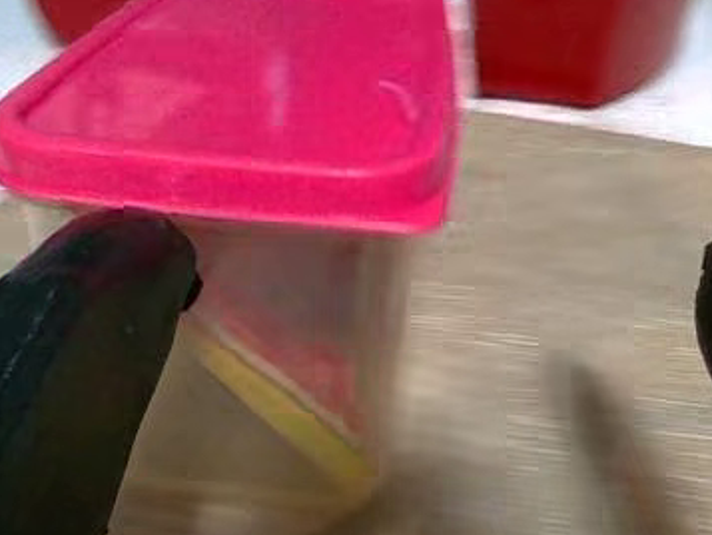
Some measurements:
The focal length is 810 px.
**What depth does the camera see the spot at <274, 44> at (inches)?**
Looks like 5.5 inches.

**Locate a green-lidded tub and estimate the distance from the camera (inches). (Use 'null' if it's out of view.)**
null

**The spot at <629, 228> is how far from the camera (inches)?**
8.4 inches from the camera.

**How far does the pink-lidded tub @ <238, 142> lie from the point of view of this shot (inches)? (Use 'null' if it's out of view.)**
Looks like 4.2 inches.

